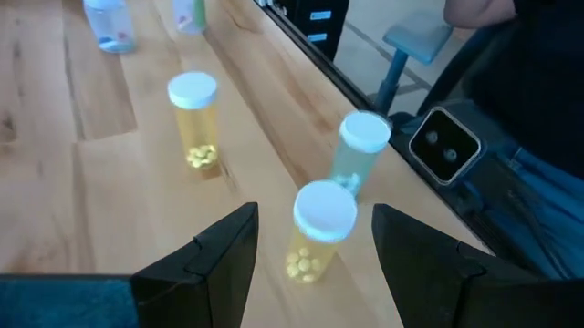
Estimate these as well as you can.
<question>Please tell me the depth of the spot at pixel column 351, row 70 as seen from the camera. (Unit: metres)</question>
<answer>1.934 m</answer>
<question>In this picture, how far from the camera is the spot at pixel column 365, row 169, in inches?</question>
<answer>7.0 in</answer>
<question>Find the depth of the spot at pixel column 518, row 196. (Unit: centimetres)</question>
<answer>18.0 cm</answer>
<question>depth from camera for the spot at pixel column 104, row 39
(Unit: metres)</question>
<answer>0.277 m</answer>
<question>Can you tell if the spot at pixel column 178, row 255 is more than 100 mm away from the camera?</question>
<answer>no</answer>
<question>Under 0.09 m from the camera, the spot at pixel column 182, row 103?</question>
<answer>no</answer>
